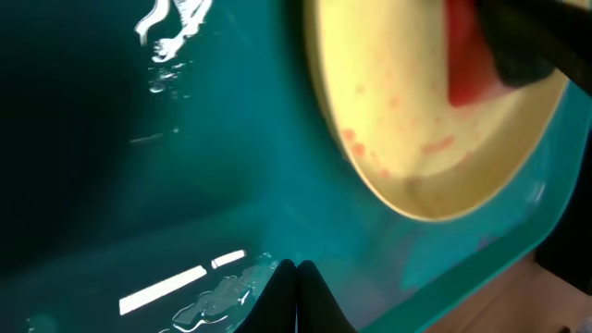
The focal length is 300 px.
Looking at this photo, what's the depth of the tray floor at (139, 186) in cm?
9.4
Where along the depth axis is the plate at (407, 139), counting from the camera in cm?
14.8
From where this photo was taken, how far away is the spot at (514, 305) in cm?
30.4
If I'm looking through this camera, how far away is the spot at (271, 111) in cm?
11.1
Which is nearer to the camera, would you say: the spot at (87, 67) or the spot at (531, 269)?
spot at (87, 67)
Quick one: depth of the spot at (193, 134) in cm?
9.8
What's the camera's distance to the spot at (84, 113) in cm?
8.2
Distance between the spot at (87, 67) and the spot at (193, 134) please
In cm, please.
3.3
